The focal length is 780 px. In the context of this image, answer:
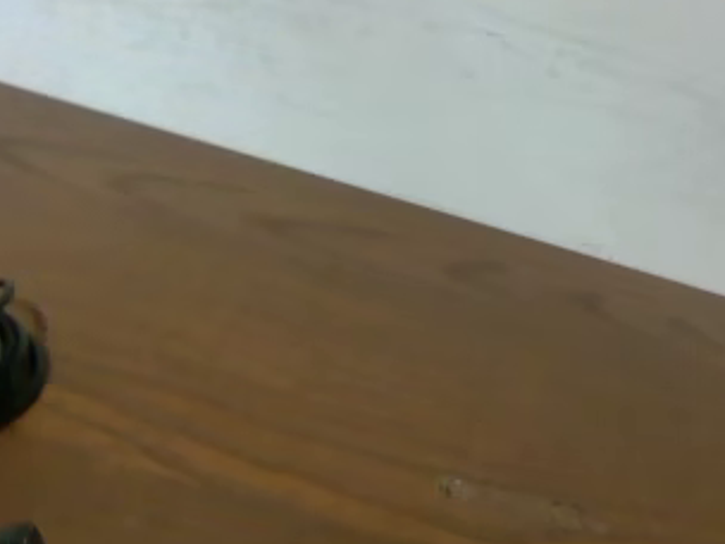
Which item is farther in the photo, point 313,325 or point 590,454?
point 313,325

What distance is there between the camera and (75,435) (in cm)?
33.3

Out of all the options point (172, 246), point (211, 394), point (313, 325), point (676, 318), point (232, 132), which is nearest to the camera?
point (211, 394)

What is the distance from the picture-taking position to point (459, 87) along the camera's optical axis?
56.5 centimetres

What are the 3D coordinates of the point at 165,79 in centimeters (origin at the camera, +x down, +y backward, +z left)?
(-14.6, -61.1, 14.8)

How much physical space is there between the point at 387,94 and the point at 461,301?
17.6 cm

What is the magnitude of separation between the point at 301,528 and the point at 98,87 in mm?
438

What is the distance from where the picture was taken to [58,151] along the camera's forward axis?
1.834 feet

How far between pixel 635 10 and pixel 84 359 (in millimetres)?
410

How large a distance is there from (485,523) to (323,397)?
0.103m

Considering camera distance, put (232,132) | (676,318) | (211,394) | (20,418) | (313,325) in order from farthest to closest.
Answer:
1. (232,132)
2. (676,318)
3. (313,325)
4. (211,394)
5. (20,418)

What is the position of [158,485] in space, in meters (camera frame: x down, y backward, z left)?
(0.087, -0.316, 0.082)

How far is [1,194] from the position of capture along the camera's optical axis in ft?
1.619

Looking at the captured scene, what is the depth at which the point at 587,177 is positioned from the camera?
57.6cm

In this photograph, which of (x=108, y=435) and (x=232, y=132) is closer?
(x=108, y=435)

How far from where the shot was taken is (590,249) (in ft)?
1.970

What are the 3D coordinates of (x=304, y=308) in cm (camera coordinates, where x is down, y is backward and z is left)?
(2.2, -45.1, 3.3)

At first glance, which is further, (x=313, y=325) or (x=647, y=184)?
(x=647, y=184)

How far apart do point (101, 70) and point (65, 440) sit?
375mm

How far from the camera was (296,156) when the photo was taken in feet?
2.017

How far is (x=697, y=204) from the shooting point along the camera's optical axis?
57.0 centimetres

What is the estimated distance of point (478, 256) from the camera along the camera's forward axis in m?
0.557

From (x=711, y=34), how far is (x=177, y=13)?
37.9 cm
